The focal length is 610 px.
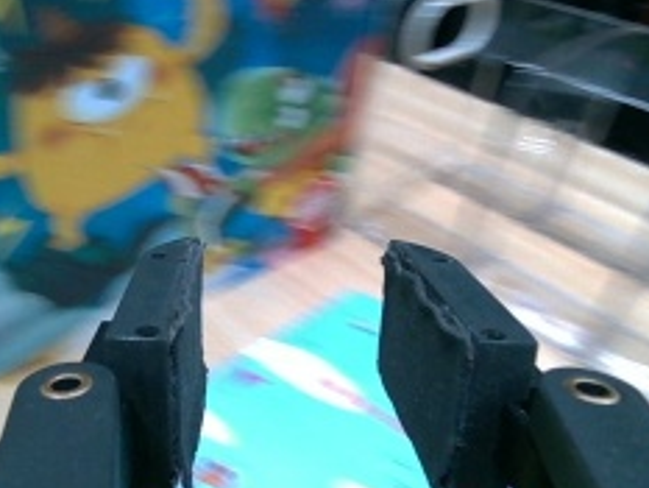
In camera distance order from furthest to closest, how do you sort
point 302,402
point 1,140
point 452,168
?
1. point 452,168
2. point 302,402
3. point 1,140

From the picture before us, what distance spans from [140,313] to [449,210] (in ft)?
1.218

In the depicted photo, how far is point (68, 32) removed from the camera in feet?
0.674

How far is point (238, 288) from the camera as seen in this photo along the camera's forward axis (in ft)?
1.084

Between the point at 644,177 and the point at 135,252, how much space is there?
0.416m

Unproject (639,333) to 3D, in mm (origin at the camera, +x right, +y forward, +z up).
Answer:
(167, 348, -49)

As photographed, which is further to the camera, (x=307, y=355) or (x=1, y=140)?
(x=307, y=355)

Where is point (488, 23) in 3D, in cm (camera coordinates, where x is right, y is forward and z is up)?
(10.2, 40.4, 13.8)

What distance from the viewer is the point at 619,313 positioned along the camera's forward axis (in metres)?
0.360

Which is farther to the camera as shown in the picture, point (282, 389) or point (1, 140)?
point (282, 389)

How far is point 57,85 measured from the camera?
0.211 m

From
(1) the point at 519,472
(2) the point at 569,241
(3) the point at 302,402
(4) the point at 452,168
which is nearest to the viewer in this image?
(1) the point at 519,472

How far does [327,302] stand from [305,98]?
108 millimetres

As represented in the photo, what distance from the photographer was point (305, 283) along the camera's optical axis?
342mm

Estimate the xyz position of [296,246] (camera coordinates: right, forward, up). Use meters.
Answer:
(-0.018, 0.363, -0.002)

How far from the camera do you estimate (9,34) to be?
0.628ft

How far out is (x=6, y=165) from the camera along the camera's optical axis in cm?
21.1

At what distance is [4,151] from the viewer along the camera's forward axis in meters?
0.208

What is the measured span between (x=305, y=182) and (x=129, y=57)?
13.4cm

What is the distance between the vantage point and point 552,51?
0.401 meters

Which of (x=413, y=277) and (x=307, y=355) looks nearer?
(x=413, y=277)
